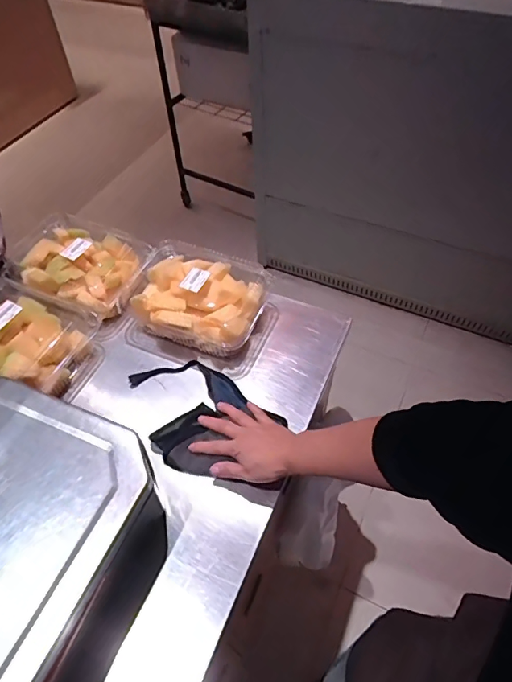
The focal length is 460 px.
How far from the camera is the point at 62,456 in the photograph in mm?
534

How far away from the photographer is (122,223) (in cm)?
237.2

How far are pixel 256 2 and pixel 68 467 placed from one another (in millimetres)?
1275

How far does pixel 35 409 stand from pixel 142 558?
23.1 centimetres

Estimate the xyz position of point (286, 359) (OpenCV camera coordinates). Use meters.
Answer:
(0.050, 0.031, 0.764)

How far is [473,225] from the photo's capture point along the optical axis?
1.558m

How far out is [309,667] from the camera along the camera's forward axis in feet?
3.661

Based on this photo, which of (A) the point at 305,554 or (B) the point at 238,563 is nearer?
(B) the point at 238,563

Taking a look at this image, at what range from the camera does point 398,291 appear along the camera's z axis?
6.052ft

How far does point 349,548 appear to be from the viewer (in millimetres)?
1322

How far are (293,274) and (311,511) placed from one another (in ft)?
4.135

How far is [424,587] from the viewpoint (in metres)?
1.289

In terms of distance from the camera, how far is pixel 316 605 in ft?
3.996

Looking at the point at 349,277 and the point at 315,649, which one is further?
the point at 349,277

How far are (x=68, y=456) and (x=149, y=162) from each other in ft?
6.263

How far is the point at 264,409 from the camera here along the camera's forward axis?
703 mm

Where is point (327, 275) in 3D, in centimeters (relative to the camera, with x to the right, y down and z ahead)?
(30.1, -27.7, 194.6)

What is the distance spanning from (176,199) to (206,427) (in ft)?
6.039

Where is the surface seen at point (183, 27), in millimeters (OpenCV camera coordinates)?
(-256, -1101, 1618)

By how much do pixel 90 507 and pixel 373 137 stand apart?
4.731 feet

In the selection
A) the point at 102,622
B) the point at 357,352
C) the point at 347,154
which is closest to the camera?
the point at 102,622

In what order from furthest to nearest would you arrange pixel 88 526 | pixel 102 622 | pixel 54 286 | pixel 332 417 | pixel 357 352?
pixel 357 352 > pixel 332 417 > pixel 54 286 > pixel 102 622 > pixel 88 526

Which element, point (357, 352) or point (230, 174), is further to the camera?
point (230, 174)
